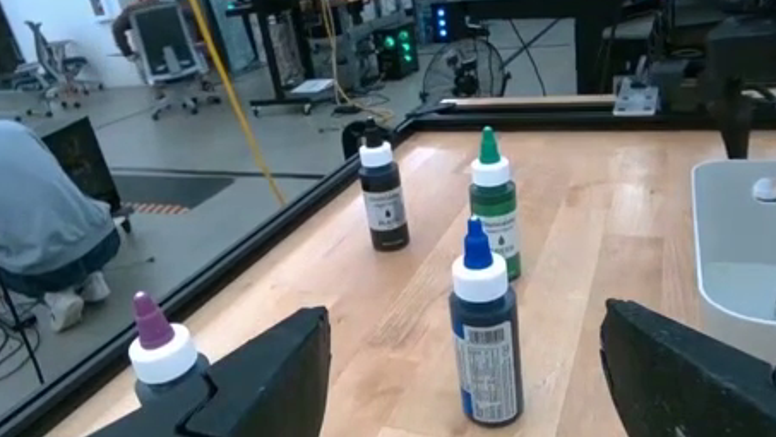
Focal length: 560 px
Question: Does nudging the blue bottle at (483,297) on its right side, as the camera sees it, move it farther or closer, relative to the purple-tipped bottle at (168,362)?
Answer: closer

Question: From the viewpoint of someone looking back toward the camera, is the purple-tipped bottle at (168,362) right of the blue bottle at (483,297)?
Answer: yes

